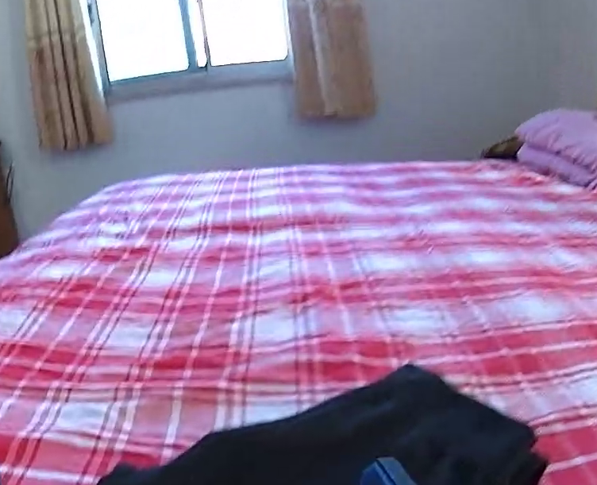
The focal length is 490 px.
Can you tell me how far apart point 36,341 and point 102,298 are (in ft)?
0.417

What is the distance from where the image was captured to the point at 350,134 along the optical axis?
91.85 inches

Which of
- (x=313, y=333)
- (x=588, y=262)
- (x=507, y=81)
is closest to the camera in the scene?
(x=313, y=333)

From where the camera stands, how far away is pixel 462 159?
236.7 cm

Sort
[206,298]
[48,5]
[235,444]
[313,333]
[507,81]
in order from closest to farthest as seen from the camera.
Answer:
[235,444] → [313,333] → [206,298] → [48,5] → [507,81]

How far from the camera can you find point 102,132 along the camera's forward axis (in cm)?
220.1

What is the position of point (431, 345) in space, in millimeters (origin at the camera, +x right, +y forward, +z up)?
(141, 487, -101)

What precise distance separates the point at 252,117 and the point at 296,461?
7.088 ft

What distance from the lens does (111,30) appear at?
2.215 m

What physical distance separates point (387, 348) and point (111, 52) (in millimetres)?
2308

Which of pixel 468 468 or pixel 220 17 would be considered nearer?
pixel 468 468

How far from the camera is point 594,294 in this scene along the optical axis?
1.946 ft

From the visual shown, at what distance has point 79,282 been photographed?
0.632m

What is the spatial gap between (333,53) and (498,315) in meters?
1.827

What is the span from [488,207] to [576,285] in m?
0.403

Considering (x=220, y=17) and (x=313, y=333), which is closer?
(x=313, y=333)

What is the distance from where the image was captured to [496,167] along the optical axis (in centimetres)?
143.7

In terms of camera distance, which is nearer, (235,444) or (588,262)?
(235,444)

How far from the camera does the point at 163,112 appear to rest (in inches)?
89.45

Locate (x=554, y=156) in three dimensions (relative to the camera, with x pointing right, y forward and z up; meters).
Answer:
(0.828, 1.388, 0.298)

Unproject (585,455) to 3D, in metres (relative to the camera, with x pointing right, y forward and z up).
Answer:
(0.244, 0.317, -0.151)

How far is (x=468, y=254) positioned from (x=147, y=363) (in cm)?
51.1

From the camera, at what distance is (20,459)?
30.3cm
